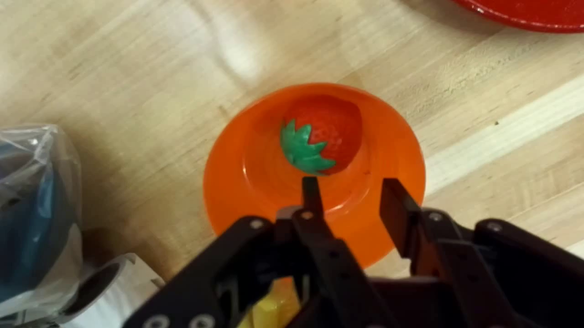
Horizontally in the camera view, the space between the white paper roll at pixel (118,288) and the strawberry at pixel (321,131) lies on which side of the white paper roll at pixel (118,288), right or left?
Right.
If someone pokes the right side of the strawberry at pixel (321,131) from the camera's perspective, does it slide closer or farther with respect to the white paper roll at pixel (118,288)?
Closer.
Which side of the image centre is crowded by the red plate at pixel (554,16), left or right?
Right.
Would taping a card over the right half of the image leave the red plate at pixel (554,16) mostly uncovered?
No.
